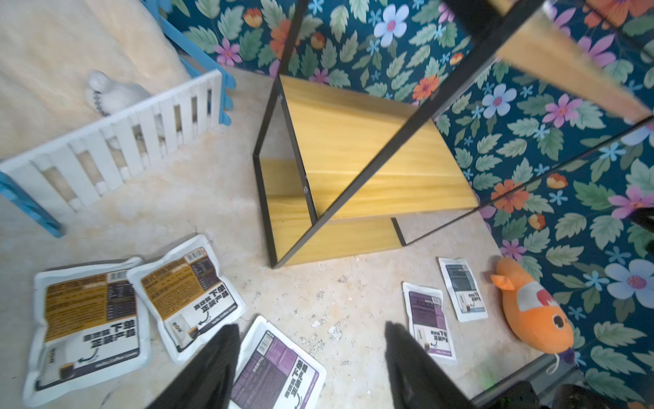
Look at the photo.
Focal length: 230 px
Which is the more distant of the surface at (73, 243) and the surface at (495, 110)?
The surface at (495, 110)
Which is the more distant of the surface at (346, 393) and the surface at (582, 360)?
The surface at (582, 360)
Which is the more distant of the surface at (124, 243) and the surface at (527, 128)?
The surface at (527, 128)
